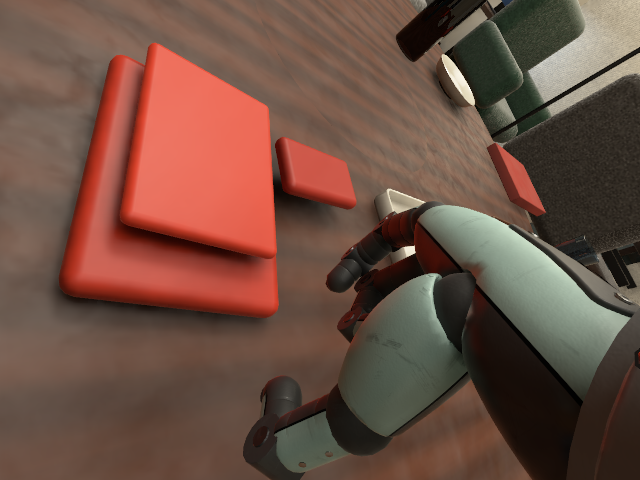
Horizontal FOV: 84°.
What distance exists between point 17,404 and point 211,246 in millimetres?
108

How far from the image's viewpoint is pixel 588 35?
326.6 centimetres

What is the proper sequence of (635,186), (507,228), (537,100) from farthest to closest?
1. (537,100)
2. (635,186)
3. (507,228)

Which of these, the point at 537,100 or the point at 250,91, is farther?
the point at 537,100

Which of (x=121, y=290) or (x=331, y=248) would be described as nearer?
(x=121, y=290)

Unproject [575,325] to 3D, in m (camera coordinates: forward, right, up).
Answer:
(0.055, 0.039, -0.013)

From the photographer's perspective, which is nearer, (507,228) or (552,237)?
(507,228)

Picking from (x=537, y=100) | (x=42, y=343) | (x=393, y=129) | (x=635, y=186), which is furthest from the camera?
(x=537, y=100)

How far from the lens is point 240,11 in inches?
14.64

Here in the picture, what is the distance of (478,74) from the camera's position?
8.074ft

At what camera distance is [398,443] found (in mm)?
278

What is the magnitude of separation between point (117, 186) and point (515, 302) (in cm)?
19.1

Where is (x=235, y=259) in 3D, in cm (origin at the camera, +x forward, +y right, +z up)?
(22.0, -5.2, -1.2)

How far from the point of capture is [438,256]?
90mm

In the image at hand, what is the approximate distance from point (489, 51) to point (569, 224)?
179.2 centimetres

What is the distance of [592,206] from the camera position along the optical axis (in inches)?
44.33

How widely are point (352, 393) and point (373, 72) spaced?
1.901 feet

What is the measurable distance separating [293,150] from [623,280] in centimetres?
303.2

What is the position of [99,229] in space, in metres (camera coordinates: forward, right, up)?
(0.172, -0.106, 0.005)

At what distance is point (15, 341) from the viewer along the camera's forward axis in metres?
0.149

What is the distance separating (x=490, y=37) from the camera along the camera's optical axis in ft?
7.988

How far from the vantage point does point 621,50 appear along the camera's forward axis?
3.078 m

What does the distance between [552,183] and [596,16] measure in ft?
10.588
